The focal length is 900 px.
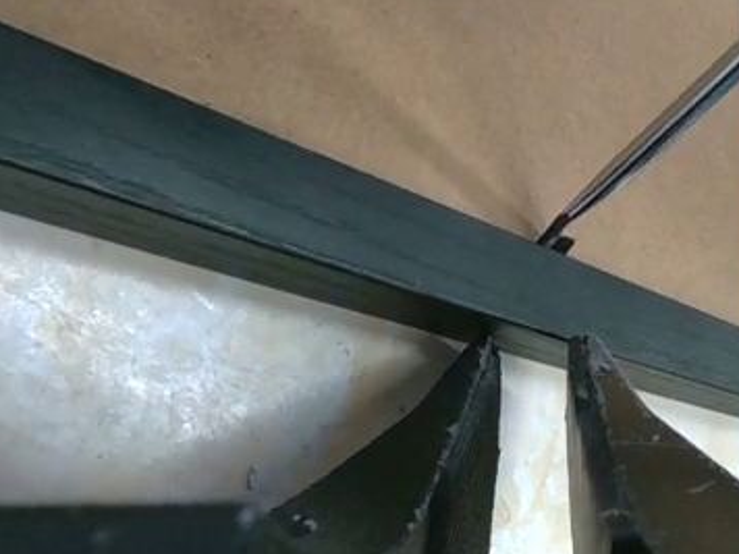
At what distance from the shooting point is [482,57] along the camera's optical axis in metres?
0.16

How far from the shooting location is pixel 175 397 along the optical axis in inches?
4.72

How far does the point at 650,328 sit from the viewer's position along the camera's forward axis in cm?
16.6

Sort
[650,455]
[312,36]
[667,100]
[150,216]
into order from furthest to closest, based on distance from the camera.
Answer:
[667,100], [312,36], [150,216], [650,455]

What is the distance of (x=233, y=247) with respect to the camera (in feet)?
0.39

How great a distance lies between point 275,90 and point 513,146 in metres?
0.05

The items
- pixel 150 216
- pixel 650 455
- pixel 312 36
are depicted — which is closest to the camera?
pixel 650 455

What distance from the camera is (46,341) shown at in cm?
11.2

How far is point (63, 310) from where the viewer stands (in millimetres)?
114

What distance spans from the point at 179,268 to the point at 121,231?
0.034 ft

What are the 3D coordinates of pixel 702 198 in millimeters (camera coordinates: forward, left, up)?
(195, -76, 18)

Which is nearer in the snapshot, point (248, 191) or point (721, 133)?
point (248, 191)

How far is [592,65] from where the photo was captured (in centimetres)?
17.9

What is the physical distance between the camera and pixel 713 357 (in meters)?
0.18

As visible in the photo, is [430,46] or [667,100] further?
[667,100]

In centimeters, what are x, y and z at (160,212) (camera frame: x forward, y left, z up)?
(11.1, 2.4, 0.8)

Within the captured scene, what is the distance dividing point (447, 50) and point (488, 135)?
0.053 feet

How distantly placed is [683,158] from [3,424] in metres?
0.15

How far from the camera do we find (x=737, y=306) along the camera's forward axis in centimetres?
19.5

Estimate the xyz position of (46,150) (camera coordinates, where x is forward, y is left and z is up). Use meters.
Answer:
(0.104, 0.034, 0.014)

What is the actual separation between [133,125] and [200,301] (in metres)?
0.03

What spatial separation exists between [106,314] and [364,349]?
0.128 ft

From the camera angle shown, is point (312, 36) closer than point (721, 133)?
Yes
